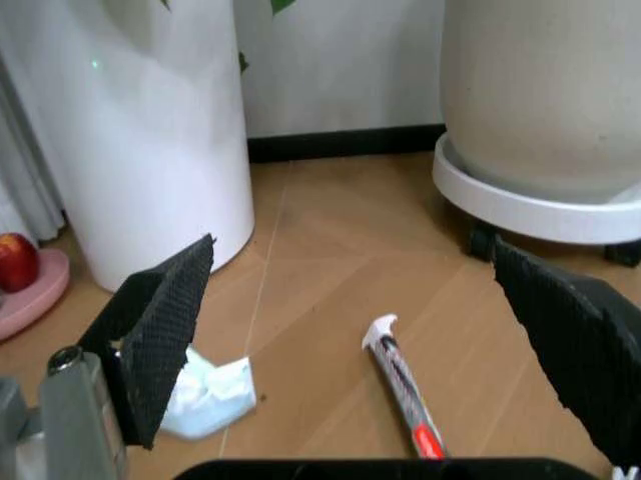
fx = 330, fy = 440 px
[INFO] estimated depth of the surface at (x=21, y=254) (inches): 24.2
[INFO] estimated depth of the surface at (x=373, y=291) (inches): 22.1
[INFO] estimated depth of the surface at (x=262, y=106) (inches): 38.4
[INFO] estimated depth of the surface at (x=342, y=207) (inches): 30.9
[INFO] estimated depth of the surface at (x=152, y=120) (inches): 19.4
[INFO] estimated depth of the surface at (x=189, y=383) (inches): 16.6
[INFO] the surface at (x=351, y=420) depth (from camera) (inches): 15.6
